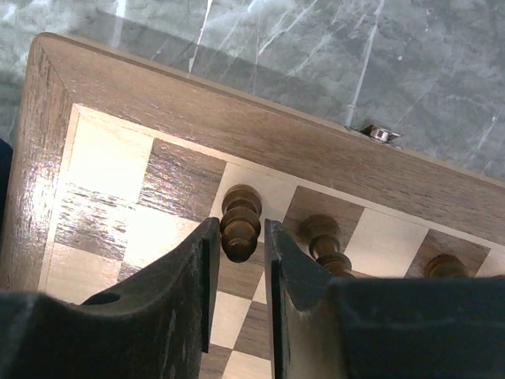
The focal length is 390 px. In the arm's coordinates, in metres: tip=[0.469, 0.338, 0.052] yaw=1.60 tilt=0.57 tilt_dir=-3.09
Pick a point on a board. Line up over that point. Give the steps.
Board: at (139, 139)
Where the gripper would land: (242, 226)
Offset right in the picture ~ -0.042 m
Offset up in the picture ~ 0.031 m
Picture right, in the arm's axes = (cos(yaw), sin(yaw)) = (cos(1.60), sin(1.60)) = (-0.029, 1.000)
Picture up, in the arm's axes = (-sin(yaw), cos(yaw)) = (-1.000, -0.029)
Move = offset right * picture right + offset up * picture up = -0.042 * (-0.029, 1.000) + 0.031 * (-1.000, -0.029) = (-0.030, -0.043) m
Goal = tip + move = (0.469, 0.338) + (-0.030, -0.043) = (0.439, 0.295) m
Length of the move = sqrt((-0.030)**2 + (-0.043)**2) = 0.052 m
Lined up before moving (within 0.02 m)? 0.052 >= 0.02, so no
